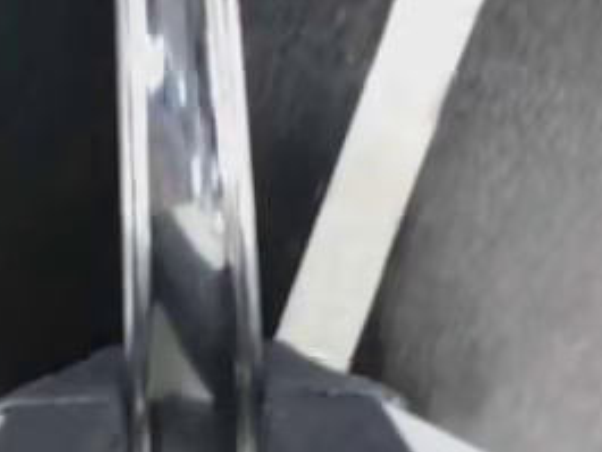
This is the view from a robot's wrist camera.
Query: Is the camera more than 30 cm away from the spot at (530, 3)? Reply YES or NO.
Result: NO
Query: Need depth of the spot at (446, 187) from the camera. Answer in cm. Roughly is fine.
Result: around 16 cm
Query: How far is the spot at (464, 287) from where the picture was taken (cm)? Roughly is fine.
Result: around 16 cm
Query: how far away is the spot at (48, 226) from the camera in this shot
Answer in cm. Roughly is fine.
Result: around 15 cm
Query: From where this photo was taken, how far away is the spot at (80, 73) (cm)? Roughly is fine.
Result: around 15 cm
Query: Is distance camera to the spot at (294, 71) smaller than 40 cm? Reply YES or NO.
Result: YES
